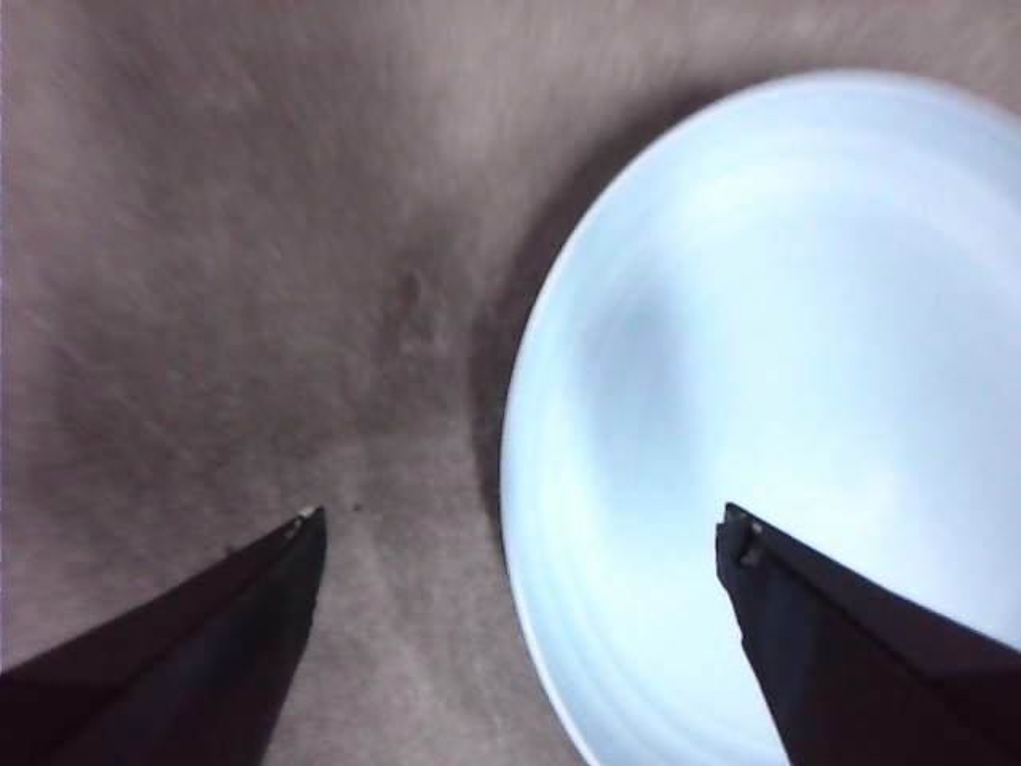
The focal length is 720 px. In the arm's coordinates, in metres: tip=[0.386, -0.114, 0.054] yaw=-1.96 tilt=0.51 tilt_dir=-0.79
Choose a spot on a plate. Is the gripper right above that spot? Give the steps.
Plate: at (774, 326)
Where the gripper would land: (482, 514)
Offset right in the picture ≈ 0.080 m
Offset up in the picture ≈ 0.050 m
Picture right, in the arm's axes = (cos(yaw), sin(yaw)) = (cos(-1.96), sin(-1.96)) = (-0.379, -0.925)
Picture up, in the arm's axes = (-sin(yaw), cos(yaw)) = (0.925, -0.379)
Move = offset right × picture right + offset up × picture up = 0.080 × (-0.379, -0.925) + 0.050 × (0.925, -0.379) = (0.016, -0.093) m
New position = tip + move = (0.386, -0.114) + (0.016, -0.093) = (0.402, -0.207) m
Distance to move = √(0.016² + (-0.093)²) = 0.094 m
Lined up (within 0.02 m)? 0.094 ≥ 0.02, so no
